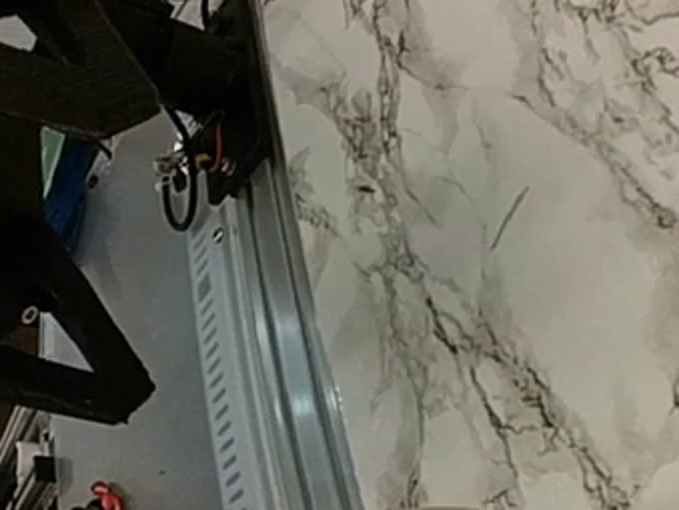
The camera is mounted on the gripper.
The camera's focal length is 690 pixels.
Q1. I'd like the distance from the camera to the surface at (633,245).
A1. The surface at (633,245) appears at a camera distance of 0.216 m.

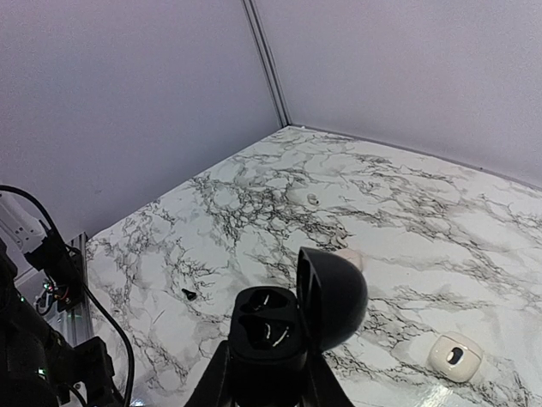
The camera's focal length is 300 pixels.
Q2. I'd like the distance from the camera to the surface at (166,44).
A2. The surface at (166,44) appears at a camera distance of 0.701 m.

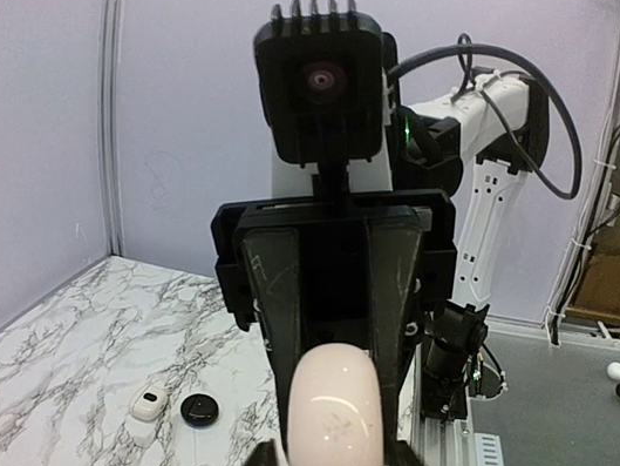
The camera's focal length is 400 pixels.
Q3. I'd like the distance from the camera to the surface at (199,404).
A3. The surface at (199,404) appears at a camera distance of 0.464 m.

